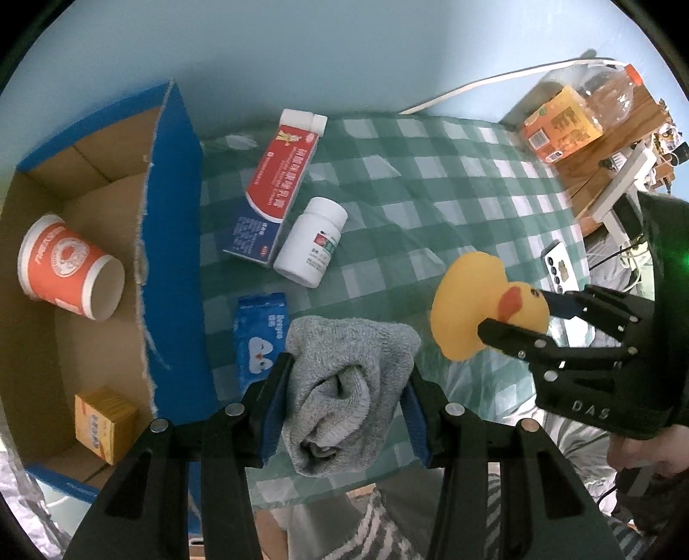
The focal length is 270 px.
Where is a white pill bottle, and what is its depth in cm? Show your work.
Pixel: (312, 241)
Endpoints: (290, 230), (334, 251)
Size in the image = sqrt((334 - 290)**2 + (251 - 230)**2) = 49 px
True size ~ 4.0 cm
Depth = focal length * true size / size in the image = 270 * 4.0 / 49 = 22.0 cm
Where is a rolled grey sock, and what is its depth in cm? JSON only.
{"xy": [349, 384], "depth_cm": 9.0}
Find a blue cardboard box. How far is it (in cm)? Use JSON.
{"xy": [168, 241], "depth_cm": 14.9}
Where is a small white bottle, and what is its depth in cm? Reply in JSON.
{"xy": [304, 121], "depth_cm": 22.8}
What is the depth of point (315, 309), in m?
0.220
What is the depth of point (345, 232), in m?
0.233
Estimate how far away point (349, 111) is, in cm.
26.6
